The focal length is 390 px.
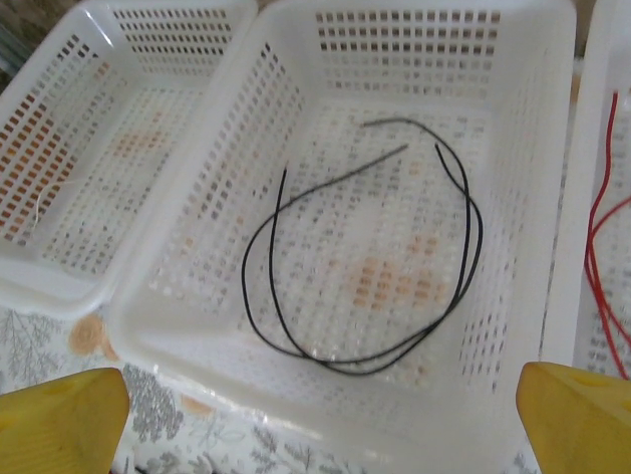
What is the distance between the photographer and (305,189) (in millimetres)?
391

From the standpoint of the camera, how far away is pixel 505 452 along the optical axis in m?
0.180

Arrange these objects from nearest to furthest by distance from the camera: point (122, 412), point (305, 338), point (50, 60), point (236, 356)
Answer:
point (122, 412)
point (236, 356)
point (305, 338)
point (50, 60)

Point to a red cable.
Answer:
(593, 229)

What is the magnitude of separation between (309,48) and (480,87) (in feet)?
0.559

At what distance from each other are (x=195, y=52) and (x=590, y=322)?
18.98 inches

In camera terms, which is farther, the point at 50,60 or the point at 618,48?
the point at 50,60

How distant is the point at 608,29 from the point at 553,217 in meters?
0.152

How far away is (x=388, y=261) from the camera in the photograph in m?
0.338

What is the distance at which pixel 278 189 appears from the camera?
15.61 inches

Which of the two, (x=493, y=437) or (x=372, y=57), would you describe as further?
(x=372, y=57)

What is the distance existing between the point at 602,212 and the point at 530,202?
122 millimetres

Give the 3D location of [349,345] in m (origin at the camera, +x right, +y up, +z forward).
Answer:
(0.028, -0.088, 0.317)

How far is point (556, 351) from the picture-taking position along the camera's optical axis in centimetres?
19.2

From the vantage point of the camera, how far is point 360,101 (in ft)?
1.375

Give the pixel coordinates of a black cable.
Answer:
[468, 249]

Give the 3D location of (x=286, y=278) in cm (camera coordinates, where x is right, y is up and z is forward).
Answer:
(-2.6, -3.8, 35.6)

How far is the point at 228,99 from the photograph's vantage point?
33.6 cm

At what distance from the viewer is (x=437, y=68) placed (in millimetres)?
366
